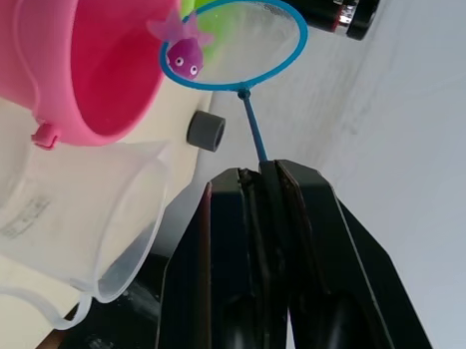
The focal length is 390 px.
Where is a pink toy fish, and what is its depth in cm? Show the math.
Pixel: (186, 40)
Opposite edges: (170, 14), (201, 68)
Span in the image = sqrt((201 - 170)^2 + (68 - 14)^2) = 62 px
Real span: about 2.9 cm
Depth = focal length * real span / span in the image = 390 * 2.9 / 62 = 18.2 cm
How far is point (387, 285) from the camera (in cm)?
6.2
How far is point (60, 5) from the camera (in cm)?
12.6
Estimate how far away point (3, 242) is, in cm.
23.3
